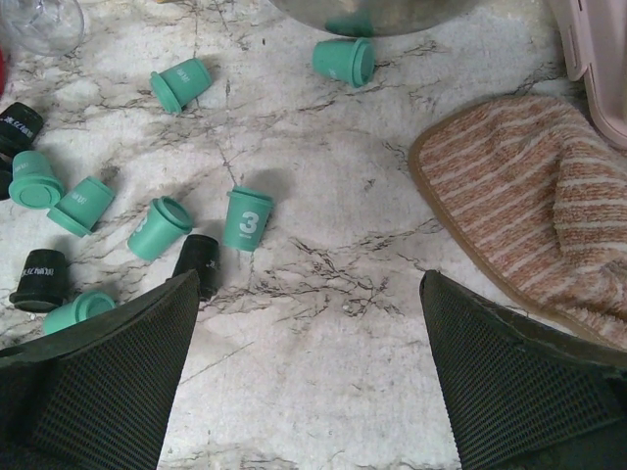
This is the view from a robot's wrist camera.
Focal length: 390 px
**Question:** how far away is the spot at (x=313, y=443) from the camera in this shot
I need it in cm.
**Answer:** Around 25.7 centimetres.

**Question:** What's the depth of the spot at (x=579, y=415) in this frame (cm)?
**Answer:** The depth is 6.2 centimetres.

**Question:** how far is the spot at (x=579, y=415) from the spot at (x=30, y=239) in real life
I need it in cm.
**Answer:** It's about 38.5 centimetres.

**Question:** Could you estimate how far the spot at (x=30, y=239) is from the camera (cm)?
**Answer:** 32.1 centimetres.

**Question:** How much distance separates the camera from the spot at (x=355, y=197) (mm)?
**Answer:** It's about 292 millimetres away.

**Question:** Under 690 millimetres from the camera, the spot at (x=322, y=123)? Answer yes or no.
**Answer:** yes

